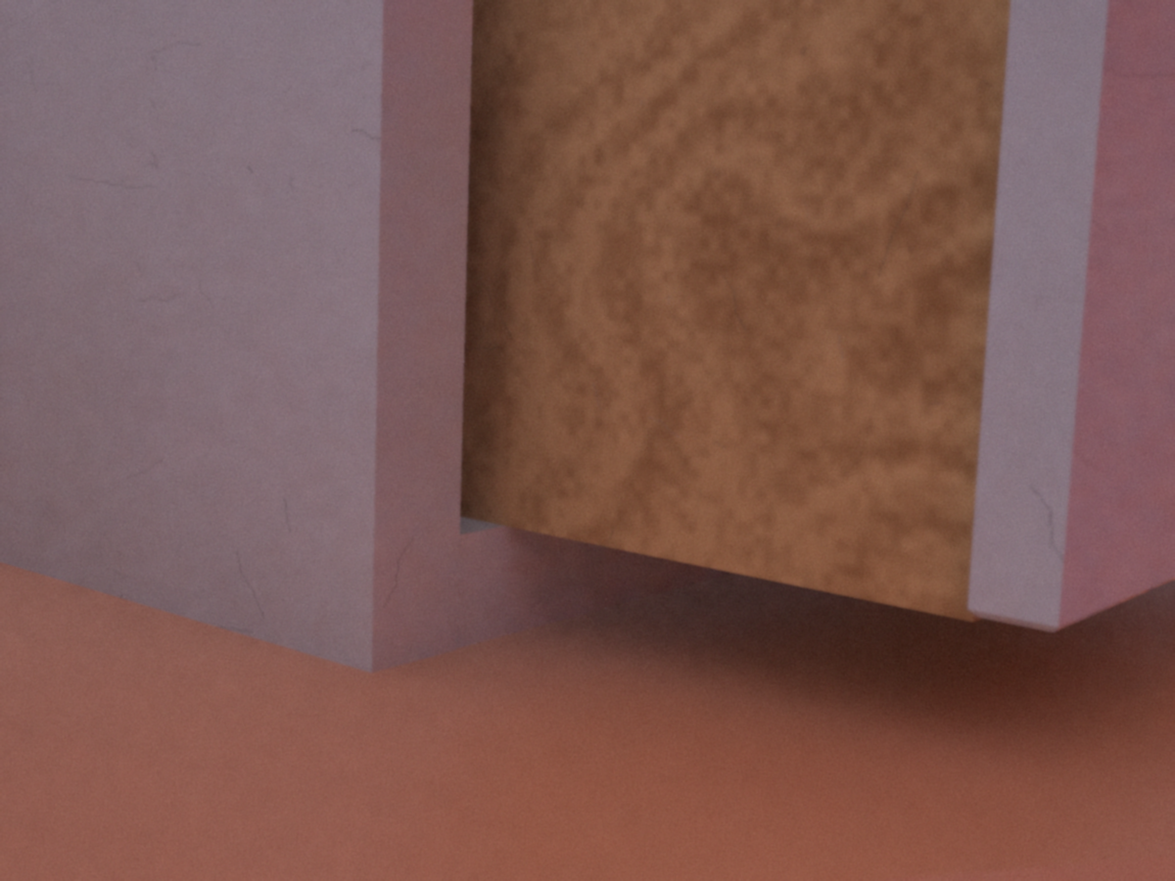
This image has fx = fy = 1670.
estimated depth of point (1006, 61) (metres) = 0.201
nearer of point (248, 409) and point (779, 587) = point (248, 409)
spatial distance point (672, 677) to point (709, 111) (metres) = 0.082
